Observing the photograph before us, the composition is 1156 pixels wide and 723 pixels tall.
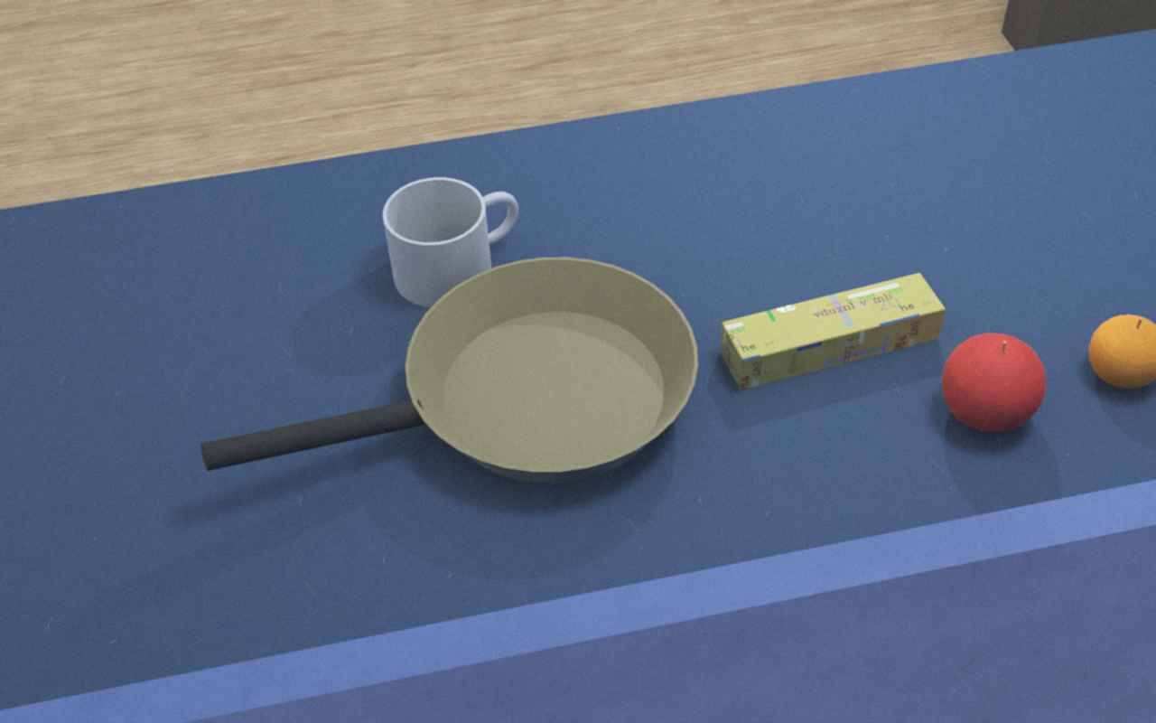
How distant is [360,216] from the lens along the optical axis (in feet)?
4.337

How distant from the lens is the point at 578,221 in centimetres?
130.7

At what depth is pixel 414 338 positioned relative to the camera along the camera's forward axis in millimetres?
1146

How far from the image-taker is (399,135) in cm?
251.0

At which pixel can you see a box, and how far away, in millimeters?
(831, 331), 1148 millimeters

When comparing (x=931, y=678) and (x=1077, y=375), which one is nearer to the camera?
(x=931, y=678)

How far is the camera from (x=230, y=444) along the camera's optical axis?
1.039 metres

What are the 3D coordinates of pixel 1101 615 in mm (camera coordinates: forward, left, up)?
(577, -220, -107)

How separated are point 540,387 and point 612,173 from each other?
293 mm

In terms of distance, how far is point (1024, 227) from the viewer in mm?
1284

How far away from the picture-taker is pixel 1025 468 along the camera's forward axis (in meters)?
1.091

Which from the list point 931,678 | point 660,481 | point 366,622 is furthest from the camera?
point 660,481

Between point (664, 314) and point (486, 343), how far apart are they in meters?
0.157

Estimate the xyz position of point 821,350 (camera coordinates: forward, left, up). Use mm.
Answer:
(1150, -204, 9)

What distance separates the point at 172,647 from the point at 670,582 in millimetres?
599

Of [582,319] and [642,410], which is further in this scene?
[582,319]

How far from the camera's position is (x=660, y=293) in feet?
3.852

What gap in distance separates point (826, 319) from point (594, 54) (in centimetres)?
161.7
